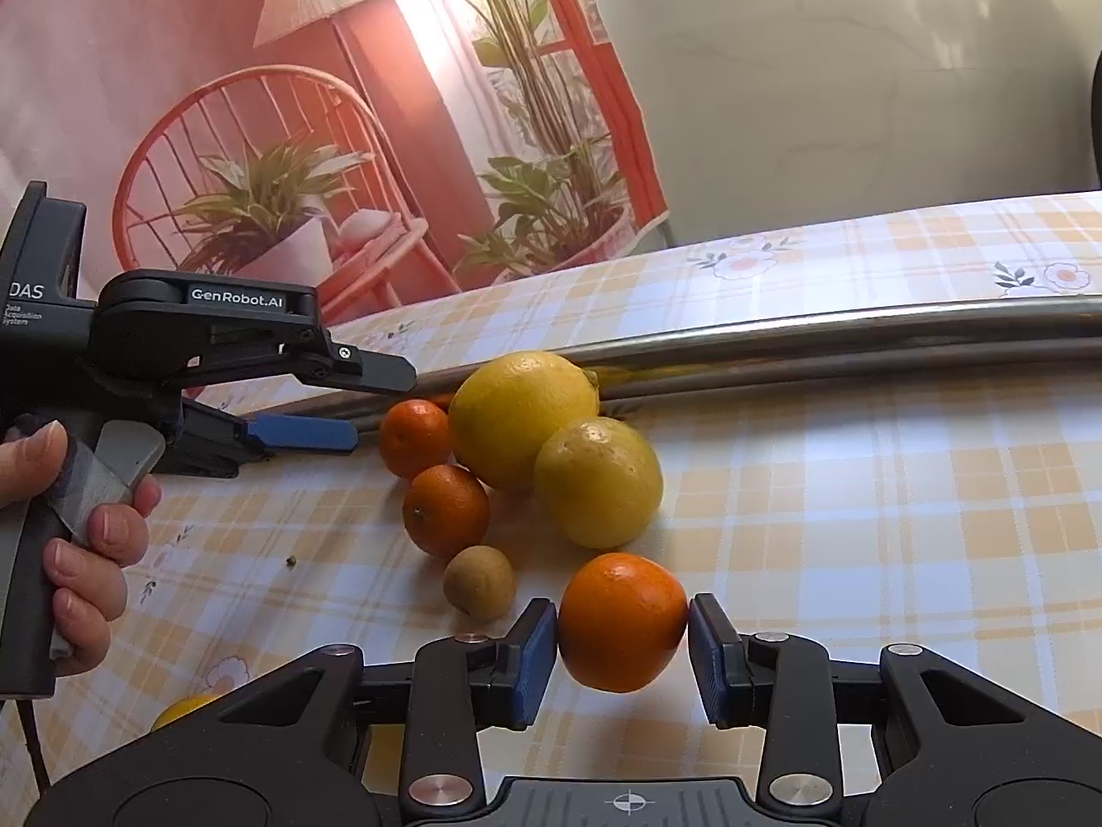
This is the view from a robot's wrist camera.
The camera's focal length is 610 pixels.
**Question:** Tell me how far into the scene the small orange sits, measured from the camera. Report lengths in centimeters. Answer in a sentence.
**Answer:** Its depth is about 23.4 centimetres.

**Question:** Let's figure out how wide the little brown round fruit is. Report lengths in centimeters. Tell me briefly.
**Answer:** Probably around 2.8 centimetres.

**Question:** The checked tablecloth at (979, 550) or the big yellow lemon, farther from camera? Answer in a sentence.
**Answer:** The big yellow lemon is further.

